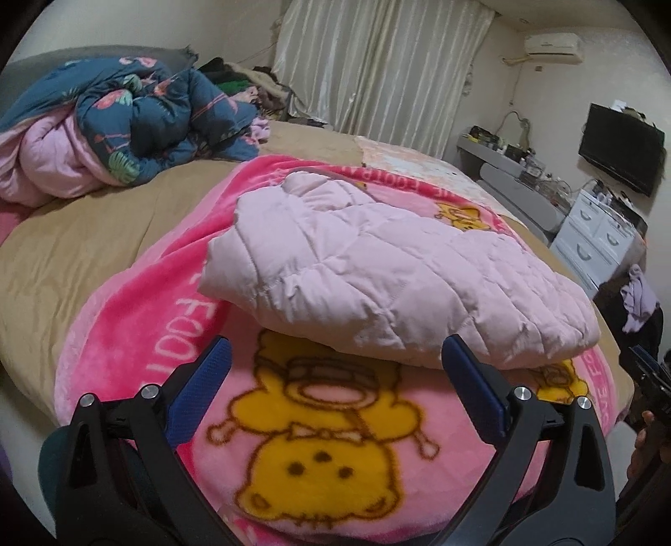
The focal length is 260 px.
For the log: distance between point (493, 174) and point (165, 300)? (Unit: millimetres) Just about 2556 millimetres.
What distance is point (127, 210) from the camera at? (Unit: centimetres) The camera is 43.7 centimetres from point (127, 210).
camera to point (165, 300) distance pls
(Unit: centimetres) Looks like 26.5 centimetres.
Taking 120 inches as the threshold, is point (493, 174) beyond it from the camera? No
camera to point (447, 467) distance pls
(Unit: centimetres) Maybe 18.1 centimetres.
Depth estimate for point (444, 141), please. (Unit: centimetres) That's 256.4 centimetres.
